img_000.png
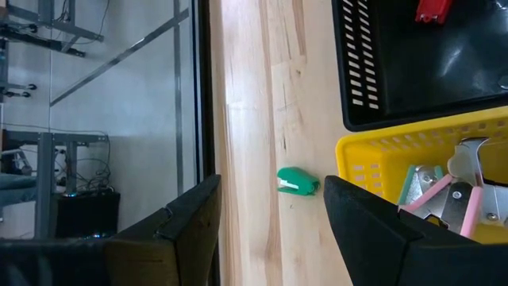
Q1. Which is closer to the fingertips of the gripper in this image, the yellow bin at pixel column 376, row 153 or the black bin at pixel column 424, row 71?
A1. The yellow bin.

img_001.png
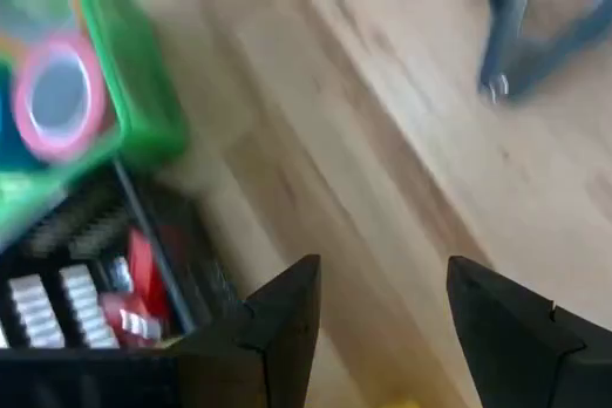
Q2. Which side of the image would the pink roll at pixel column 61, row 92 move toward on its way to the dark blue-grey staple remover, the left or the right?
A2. Right.

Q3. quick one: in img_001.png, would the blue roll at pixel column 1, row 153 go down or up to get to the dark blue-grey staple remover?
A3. Up.

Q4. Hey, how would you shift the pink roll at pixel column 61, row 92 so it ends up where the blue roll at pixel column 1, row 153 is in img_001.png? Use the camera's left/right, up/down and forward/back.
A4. Left by 50 millimetres / down by 25 millimetres / forward by 23 millimetres.

